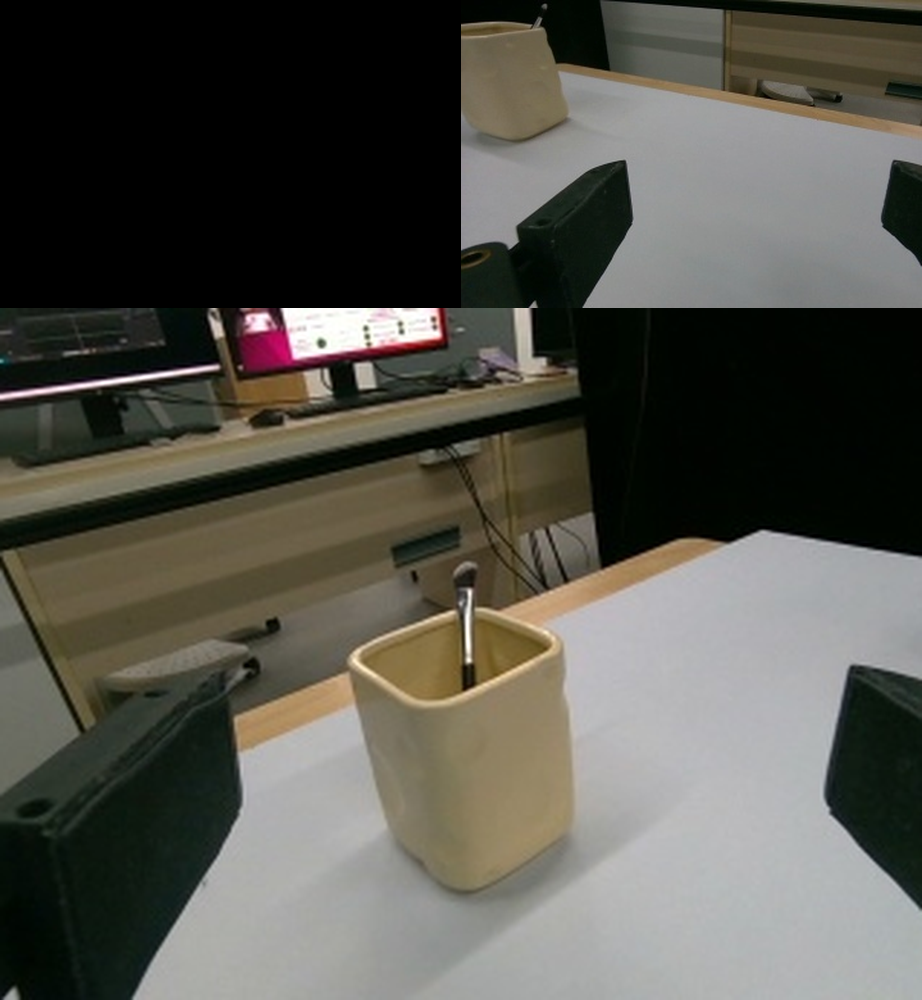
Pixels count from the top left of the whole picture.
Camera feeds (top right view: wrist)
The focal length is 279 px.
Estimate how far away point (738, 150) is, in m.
0.307
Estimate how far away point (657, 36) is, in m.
1.552
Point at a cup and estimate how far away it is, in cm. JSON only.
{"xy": [512, 77], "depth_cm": 27.8}
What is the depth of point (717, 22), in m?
1.388
